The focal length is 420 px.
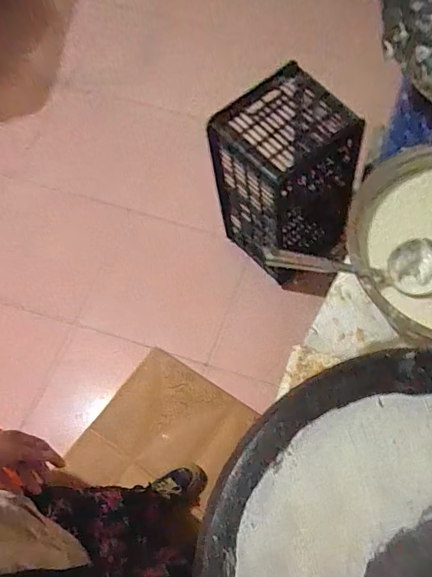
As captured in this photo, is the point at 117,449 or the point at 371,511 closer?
the point at 371,511

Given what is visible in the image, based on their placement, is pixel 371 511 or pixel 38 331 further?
pixel 38 331

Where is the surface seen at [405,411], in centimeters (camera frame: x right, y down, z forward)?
(22.6, 14.5, 45.5)

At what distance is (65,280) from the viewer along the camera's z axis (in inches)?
77.97

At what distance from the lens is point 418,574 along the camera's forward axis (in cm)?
35.5

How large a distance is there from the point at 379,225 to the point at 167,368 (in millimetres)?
919

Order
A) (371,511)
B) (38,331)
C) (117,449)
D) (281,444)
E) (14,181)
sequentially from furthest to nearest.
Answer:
(14,181) > (38,331) > (117,449) > (281,444) > (371,511)

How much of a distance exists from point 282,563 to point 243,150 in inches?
44.16

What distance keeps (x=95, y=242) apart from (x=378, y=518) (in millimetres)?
1731

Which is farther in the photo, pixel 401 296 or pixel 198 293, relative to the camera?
pixel 198 293

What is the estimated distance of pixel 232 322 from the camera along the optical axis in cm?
166.7

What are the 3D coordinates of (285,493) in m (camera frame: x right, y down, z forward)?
(0.077, 0.230, 0.429)

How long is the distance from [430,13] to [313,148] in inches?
17.52

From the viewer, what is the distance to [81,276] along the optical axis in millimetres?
1977

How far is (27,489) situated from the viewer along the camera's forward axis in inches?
25.33

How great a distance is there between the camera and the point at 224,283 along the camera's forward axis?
178.2 centimetres

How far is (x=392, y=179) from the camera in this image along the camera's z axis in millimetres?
882

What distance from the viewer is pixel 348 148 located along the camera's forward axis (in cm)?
134.8

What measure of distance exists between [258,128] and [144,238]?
0.775 metres

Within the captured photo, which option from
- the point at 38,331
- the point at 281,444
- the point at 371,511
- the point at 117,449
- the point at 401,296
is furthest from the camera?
the point at 38,331

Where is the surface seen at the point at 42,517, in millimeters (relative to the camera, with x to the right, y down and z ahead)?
(-251, 335, 596)

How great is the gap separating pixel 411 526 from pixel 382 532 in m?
0.033

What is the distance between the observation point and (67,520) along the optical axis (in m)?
0.645
